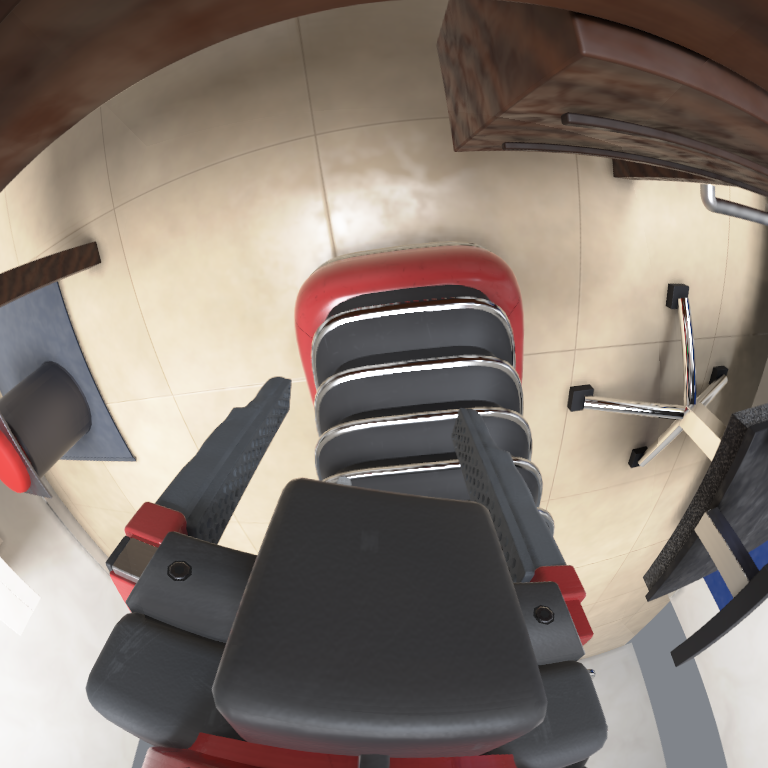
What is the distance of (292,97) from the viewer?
582 mm

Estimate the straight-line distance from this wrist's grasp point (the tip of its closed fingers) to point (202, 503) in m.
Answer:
0.10

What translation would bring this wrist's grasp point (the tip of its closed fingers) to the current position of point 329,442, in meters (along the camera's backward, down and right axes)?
(-0.337, 0.074, -0.075)

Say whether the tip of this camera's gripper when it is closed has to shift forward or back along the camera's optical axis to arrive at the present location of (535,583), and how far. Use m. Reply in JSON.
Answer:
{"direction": "back", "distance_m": 0.108}

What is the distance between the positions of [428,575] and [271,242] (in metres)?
0.84

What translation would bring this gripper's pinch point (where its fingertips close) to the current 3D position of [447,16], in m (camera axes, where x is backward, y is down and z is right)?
(-0.009, -0.326, 0.059)

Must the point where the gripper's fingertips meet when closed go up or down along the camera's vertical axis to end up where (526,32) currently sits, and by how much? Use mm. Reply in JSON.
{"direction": "up", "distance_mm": 168}

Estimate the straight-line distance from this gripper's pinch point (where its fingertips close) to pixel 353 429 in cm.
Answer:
33.3

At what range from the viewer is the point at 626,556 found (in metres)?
1.39

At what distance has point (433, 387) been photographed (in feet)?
1.70

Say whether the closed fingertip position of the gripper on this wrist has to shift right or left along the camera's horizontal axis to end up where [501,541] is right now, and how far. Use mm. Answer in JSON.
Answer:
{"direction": "right", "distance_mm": 40}

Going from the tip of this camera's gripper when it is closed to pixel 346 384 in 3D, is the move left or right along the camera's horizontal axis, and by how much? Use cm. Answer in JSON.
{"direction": "left", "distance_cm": 5.2}

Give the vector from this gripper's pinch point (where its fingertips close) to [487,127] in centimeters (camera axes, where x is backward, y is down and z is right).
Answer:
(-2.7, -19.3, 7.8)

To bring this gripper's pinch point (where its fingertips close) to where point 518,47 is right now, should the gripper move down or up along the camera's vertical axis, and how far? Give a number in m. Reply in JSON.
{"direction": "up", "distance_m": 0.172}

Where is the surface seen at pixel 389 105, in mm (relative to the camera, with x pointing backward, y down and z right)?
(-595, -604, 12)

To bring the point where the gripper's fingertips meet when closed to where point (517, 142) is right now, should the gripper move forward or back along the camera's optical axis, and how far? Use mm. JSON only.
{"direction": "forward", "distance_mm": 67}

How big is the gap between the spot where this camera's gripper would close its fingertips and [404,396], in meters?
0.35

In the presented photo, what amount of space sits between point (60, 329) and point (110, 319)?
28.1 cm

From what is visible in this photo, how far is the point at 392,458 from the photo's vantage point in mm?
479

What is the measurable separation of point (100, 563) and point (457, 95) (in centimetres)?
270.4
